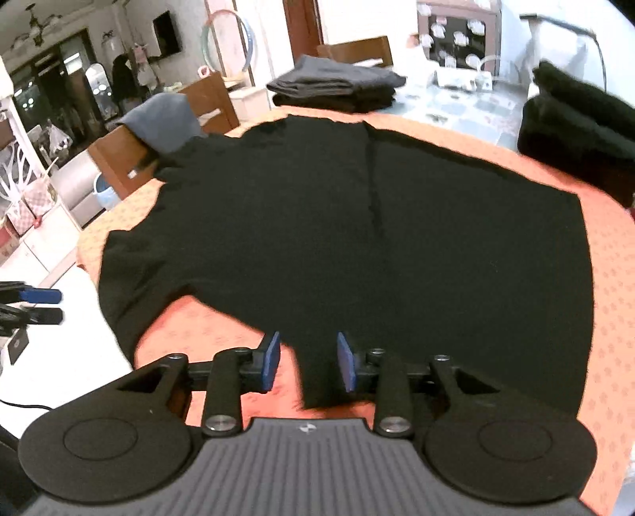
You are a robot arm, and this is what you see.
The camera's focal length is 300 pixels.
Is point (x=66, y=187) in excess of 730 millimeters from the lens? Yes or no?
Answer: yes
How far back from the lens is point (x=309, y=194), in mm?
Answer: 359
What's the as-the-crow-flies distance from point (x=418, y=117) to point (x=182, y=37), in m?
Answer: 3.921
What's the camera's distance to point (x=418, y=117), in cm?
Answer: 53.7
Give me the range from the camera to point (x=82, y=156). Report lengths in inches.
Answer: 83.9
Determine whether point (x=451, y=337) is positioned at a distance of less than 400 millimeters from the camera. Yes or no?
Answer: yes
